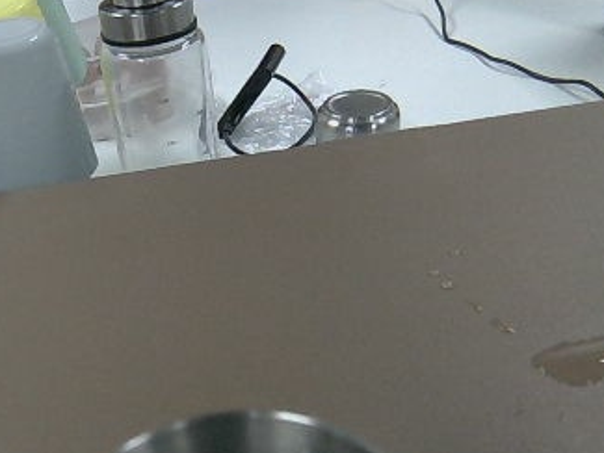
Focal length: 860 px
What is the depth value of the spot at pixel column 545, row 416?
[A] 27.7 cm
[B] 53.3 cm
A

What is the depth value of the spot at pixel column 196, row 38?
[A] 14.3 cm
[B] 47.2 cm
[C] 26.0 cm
B

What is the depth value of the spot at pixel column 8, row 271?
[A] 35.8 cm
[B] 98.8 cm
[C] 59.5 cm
A

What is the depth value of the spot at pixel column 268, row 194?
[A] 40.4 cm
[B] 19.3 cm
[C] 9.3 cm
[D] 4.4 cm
A

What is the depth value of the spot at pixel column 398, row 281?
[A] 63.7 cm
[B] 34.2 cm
B

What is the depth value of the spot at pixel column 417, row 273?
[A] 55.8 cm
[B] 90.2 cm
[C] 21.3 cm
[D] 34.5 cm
D

